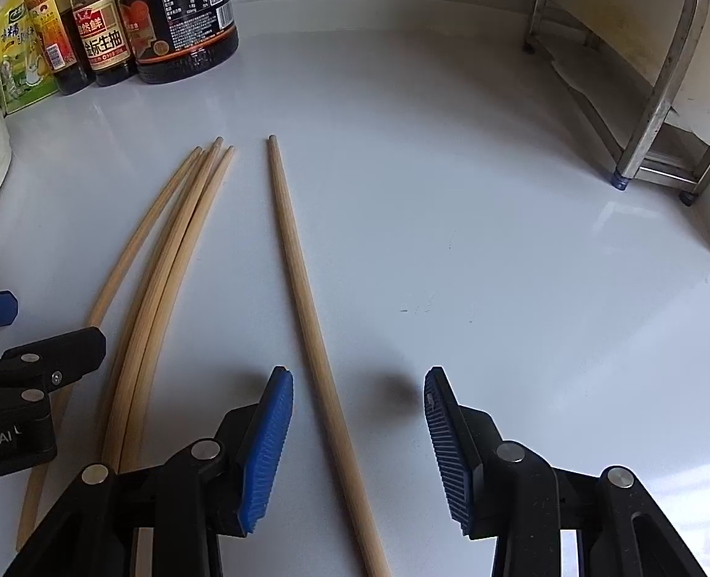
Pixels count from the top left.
Query: If I'm looking through this camera, how far away is point 267,322, in m?
Result: About 0.145 m.
Query: If I'm looking through this camera, how far away is point 455,368, in m?
Result: About 0.134 m.
Query: If I'm looking through this camera, how far away is point 587,172, in m?
Result: About 0.196 m.
Query: If I'm looking through this camera, how far away is point 163,7, in m?
Result: About 0.209 m.
Query: If I'm looking through this camera, how far away is point 285,115, in m?
Result: About 0.224 m.
Query: If I'm looking through this camera, how far away is point 444,114, in m?
Result: About 0.223 m.
Query: How far off is point 203,75 from whoever took this picture, in m?
Result: About 0.271 m.
Query: If I drew a straight line from point 267,322 to point 285,115, how long would it be, in m?
Result: About 0.148 m.
